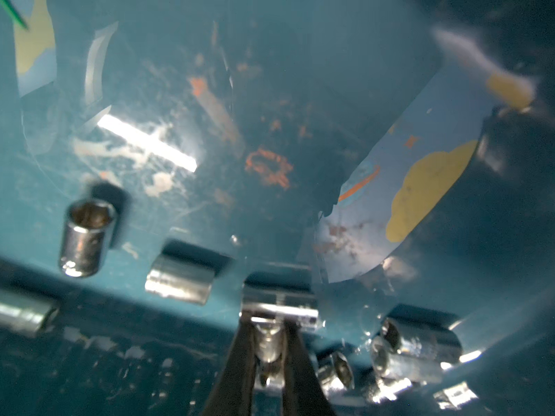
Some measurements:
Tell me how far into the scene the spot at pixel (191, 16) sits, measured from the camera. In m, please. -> About 0.04m from the camera.
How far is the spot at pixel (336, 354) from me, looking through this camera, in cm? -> 10cm, roughly.
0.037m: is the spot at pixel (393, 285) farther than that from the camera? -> yes
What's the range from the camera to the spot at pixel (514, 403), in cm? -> Close to 10cm.
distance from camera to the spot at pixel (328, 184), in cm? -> About 7cm.
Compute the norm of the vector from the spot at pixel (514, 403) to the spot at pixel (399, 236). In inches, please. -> My estimate is 3in.
